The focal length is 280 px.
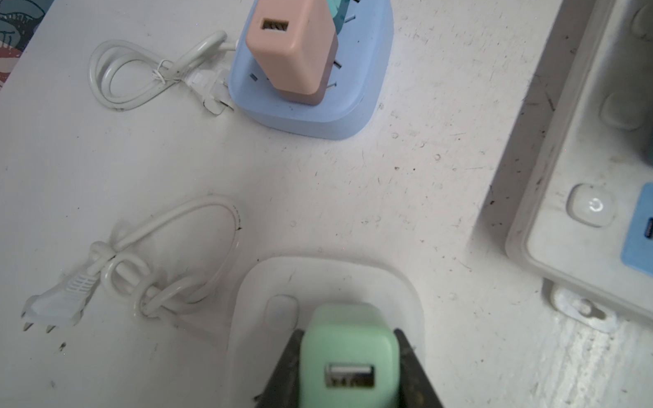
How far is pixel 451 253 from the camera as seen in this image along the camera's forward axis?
0.15m

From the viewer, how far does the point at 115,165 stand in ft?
0.81

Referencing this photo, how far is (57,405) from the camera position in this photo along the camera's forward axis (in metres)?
0.23

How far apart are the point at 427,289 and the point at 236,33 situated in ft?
0.77

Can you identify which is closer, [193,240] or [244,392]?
[244,392]

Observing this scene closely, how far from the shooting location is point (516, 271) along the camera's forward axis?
140 millimetres

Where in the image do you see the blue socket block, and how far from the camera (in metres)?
(364, 83), 0.152 metres

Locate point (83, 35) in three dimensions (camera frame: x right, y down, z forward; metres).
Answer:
(-0.250, -0.164, 0.296)

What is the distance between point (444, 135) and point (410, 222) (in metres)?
0.05

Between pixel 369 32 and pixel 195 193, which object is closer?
pixel 369 32

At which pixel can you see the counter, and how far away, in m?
(338,181), 0.179 m

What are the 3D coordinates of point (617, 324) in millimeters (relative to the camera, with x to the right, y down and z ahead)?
(130, 50, 118)

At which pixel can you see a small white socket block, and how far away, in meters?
(325,280), 0.141 meters

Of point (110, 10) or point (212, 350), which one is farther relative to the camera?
point (110, 10)

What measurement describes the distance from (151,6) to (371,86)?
0.25 metres

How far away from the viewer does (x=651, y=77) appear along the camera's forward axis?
0.11 meters

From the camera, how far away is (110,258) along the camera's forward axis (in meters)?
0.20

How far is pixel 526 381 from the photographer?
0.13 m

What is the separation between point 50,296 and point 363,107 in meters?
0.24

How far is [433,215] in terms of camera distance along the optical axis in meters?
0.16
